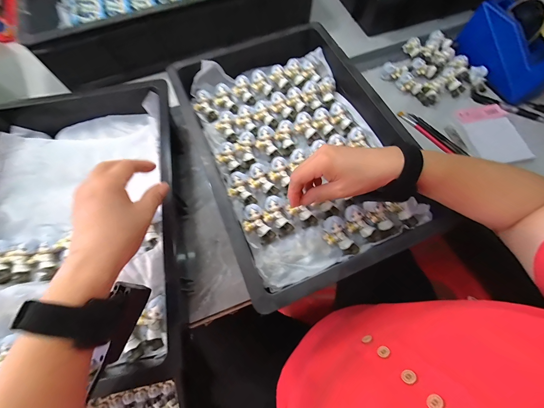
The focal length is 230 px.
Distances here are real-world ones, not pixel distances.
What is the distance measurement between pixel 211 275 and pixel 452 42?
671mm

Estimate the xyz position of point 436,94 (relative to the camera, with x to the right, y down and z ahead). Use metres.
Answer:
(0.333, -0.223, 0.473)

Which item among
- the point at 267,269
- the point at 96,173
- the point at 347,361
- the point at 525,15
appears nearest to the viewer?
the point at 96,173

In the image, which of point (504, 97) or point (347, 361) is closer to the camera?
point (347, 361)

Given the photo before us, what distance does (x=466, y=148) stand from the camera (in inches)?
17.11

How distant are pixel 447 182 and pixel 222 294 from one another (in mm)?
346

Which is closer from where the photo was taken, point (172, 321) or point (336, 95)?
point (172, 321)

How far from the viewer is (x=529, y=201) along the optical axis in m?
0.262

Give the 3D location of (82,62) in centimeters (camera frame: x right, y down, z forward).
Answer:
(-38.5, -28.8, 47.5)

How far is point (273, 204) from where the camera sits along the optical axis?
361 millimetres

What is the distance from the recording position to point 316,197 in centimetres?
29.8

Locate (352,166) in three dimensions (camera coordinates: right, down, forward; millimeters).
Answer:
(92, -43, 266)

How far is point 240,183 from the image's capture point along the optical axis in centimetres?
37.5

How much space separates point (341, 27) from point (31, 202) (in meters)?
0.761

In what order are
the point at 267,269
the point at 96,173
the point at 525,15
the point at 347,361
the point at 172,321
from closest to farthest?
1. the point at 96,173
2. the point at 347,361
3. the point at 172,321
4. the point at 267,269
5. the point at 525,15

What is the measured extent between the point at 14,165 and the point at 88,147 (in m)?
0.104

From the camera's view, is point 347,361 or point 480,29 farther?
point 480,29

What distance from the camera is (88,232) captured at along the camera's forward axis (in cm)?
18.7

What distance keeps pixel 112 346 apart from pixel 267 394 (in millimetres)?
345

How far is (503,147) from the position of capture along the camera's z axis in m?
0.423

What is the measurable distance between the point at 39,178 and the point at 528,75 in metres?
0.866

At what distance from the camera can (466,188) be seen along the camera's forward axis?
28.1cm

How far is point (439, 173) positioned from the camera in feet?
0.936
